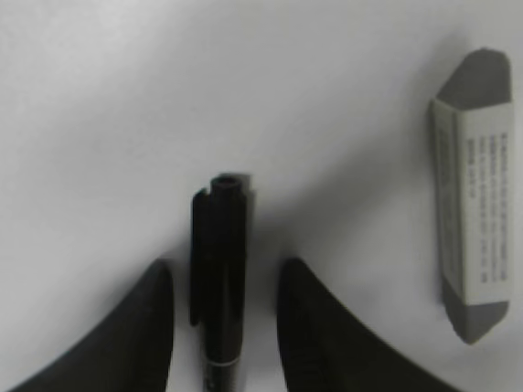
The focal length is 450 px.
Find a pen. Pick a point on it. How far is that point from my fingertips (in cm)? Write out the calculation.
Where the fingertips would meet: at (228, 297), depth ≈ 12.1 cm
Pen: at (218, 301), depth ≈ 10.7 cm
Ahead = object depth - fingertip depth = 10.7 - 12.1 = -1.4 cm
Right of the fingertips ≈ -0.2 cm
Down from the fingertips ≈ -0.2 cm
Straight-line distance = sqrt(ahead^2 + right^2 + down^2) = sqrt((-1.4)^2 + (-0.2)^2 + (-0.2)^2) = 1.4 cm
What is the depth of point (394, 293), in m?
0.112
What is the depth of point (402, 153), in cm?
9.7
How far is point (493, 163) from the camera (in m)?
0.083
